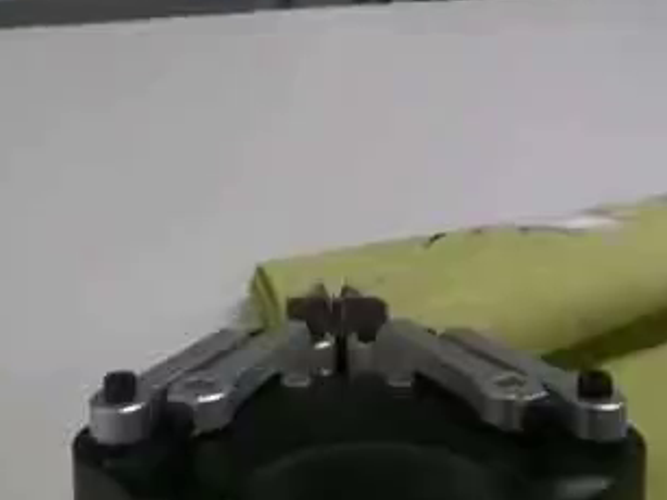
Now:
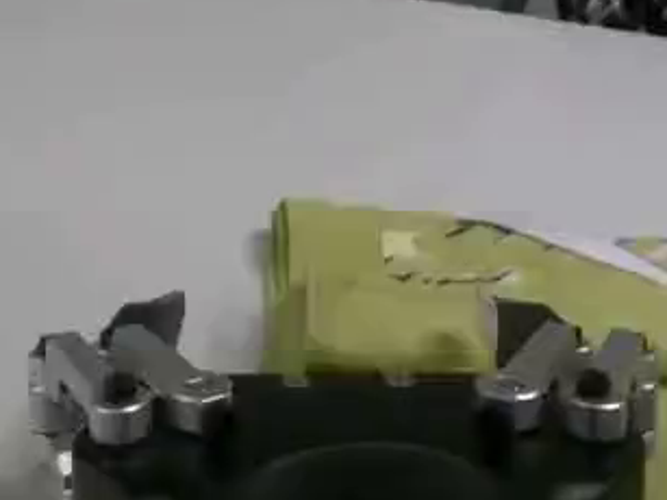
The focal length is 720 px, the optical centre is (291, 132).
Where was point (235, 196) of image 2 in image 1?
[194, 275]
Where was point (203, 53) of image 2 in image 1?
[102, 118]
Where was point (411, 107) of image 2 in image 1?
[335, 124]
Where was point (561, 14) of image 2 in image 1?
out of view
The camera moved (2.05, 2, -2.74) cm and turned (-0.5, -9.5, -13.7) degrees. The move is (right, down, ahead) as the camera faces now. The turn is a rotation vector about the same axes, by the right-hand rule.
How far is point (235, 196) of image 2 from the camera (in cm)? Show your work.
In image 1: (194, 275)
Lens distortion: small
With the camera's turn undone = (194, 275) rotated by (0.5, 9.5, 13.7) degrees = (283, 254)
Disparity in y = 254 - 196 = 58 px
Pixels from centre = 254 - 132 = 122 px
Depth = (focal length * move down - pixels from centre * move ahead) / disparity = (720 * 2 - 122 * (-2.74)) / 58 = (1440 - (-334.28)) / 58 = 1774.28 / 58 = 30.6 cm
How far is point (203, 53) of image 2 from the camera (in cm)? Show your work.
In image 1: (102, 118)
Lens distortion: small
With the camera's turn undone = (102, 118) rotated by (0.5, 9.5, 13.7) degrees = (233, 83)
Disparity in x = 233 - 203 = 30 px
Pixels from centre = 233 - 291 = -58 px
Depth = (focal length * move right - pixels from centre * move ahead) / disparity = (720 * 2.05 - (-58) * (-2.74)) / 30 = (1476 - 158.92) / 30 = 1317.08 / 30 = 43.9 cm
